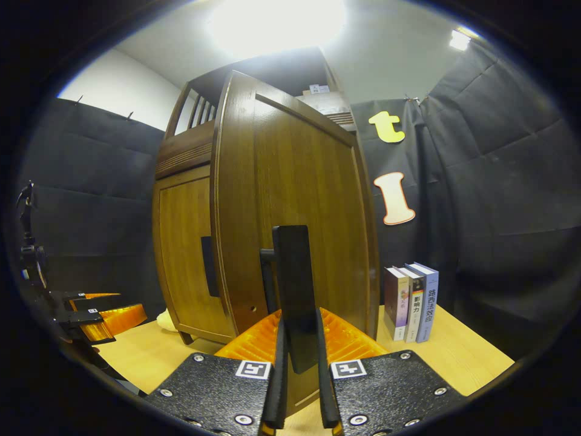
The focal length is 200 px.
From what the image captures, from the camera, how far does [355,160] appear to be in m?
0.304

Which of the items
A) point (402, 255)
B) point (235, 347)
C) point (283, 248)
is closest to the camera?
point (235, 347)

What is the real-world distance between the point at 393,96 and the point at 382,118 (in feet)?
0.870

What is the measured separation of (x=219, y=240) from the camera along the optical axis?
0.136 m

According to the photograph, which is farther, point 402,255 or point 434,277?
point 402,255

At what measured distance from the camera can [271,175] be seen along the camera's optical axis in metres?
0.184

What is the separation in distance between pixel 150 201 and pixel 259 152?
1.134m

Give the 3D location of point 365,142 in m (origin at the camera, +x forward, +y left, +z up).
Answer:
(1.013, -0.443, 0.520)

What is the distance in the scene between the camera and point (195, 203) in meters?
0.365

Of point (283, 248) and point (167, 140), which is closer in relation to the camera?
point (283, 248)

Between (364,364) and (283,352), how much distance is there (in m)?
0.047

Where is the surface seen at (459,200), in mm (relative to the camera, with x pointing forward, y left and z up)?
(621, -755, 96)

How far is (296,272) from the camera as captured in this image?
127mm

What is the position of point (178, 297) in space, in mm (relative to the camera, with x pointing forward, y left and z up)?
(370, 272, -212)

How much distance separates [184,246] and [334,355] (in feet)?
1.264

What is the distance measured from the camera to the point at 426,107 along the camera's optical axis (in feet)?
2.487

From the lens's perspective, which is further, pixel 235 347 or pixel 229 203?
pixel 229 203

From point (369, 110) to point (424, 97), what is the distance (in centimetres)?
41.3

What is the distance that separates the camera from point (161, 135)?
3.556ft

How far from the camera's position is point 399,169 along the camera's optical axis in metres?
0.897

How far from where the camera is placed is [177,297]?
0.371 metres

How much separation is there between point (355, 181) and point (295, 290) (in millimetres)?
241

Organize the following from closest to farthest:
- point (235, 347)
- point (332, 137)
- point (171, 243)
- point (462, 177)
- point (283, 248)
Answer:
1. point (235, 347)
2. point (283, 248)
3. point (332, 137)
4. point (171, 243)
5. point (462, 177)
